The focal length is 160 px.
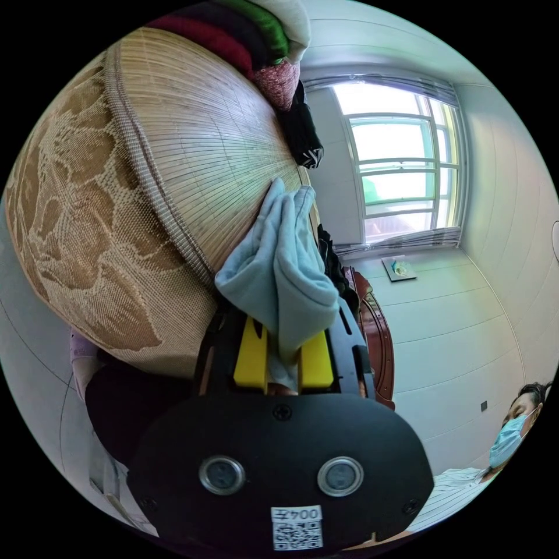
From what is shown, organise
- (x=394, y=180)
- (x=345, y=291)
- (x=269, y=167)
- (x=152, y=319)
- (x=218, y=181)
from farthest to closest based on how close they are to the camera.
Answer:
(x=394, y=180) → (x=345, y=291) → (x=269, y=167) → (x=218, y=181) → (x=152, y=319)

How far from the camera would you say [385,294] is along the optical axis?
132.91 inches

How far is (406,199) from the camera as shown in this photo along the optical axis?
3.138 meters

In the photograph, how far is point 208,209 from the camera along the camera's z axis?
0.182 metres

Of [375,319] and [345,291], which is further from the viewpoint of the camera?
[375,319]

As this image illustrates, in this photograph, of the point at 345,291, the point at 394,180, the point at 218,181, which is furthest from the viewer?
the point at 394,180

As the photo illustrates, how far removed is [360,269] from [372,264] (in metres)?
0.393

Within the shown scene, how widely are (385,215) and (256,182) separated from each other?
4.473m

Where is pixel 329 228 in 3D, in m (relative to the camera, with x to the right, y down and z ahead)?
(1.172, -1.462, 3.942)

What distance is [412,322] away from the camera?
268.0 centimetres

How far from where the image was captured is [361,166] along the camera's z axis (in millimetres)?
2903

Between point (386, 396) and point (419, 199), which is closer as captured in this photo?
point (386, 396)

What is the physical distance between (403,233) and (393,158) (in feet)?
6.686

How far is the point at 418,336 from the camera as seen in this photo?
2443 mm

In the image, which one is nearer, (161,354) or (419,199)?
(161,354)

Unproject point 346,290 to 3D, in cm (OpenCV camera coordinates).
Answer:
(64.8, 4.6, 161.6)

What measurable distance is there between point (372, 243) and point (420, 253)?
1500 millimetres

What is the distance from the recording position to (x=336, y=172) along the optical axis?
9.831ft

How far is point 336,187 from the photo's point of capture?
3.237 meters

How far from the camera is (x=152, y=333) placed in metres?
0.158

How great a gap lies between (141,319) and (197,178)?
18.1cm

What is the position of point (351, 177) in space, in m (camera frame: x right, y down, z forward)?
(1.542, -2.434, 3.017)

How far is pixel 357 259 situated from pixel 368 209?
1.455m
